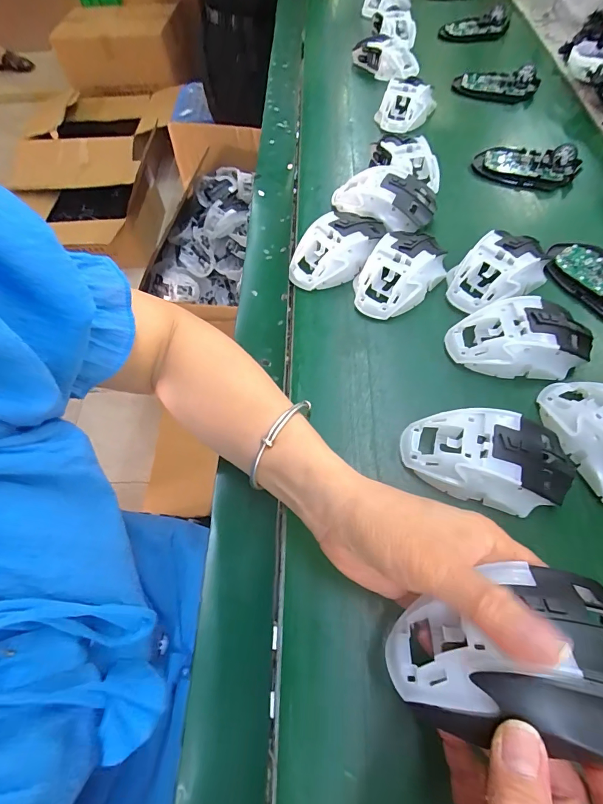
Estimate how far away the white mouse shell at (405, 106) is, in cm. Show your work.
Edge pixels: (379, 107), (435, 107)
Real span ≈ 7.7 cm
Apparent span = 435 - 379 = 56 px
Focal length ≈ 390 px
Depth = focal length · real span / apparent span = 390 · 7.7 / 56 = 53.6 cm
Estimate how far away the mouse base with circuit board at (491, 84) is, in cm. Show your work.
Edge pixels: (453, 91), (541, 80)
Real span ≈ 12.6 cm
Apparent span = √((541 - 453)² + (91 - 80)²) = 89 px
Depth = focal length · real span / apparent span = 390 · 12.6 / 89 = 55.2 cm
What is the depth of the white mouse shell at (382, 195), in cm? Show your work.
Edge pixels: (340, 186), (431, 222)
Real span ≈ 11.0 cm
Apparent span = √((431 - 340)² + (222 - 186)²) = 98 px
Depth = focal length · real span / apparent span = 390 · 11.0 / 98 = 43.8 cm
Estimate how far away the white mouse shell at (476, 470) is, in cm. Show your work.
Edge pixels: (402, 432), (572, 484)
Real span ≈ 13.0 cm
Apparent span = √((572 - 402)² + (484 - 432)²) = 178 px
Depth = focal length · real span / apparent span = 390 · 13.0 / 178 = 28.5 cm
